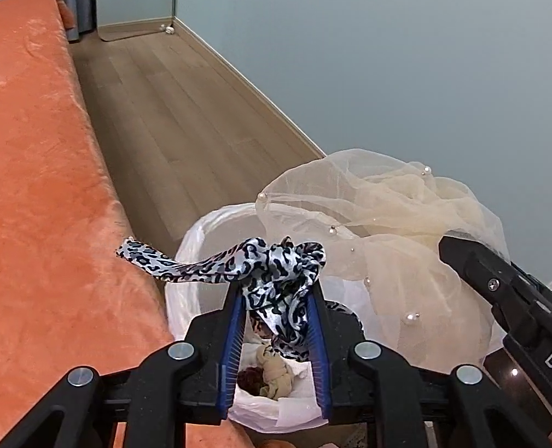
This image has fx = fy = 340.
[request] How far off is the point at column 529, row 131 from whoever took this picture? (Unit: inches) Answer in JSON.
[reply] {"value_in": 24.2}
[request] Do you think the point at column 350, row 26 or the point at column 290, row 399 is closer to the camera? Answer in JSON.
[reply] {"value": "point at column 290, row 399"}
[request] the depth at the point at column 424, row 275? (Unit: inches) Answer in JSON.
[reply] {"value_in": 5.7}
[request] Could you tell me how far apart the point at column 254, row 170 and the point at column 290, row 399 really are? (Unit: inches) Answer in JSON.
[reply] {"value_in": 38.5}
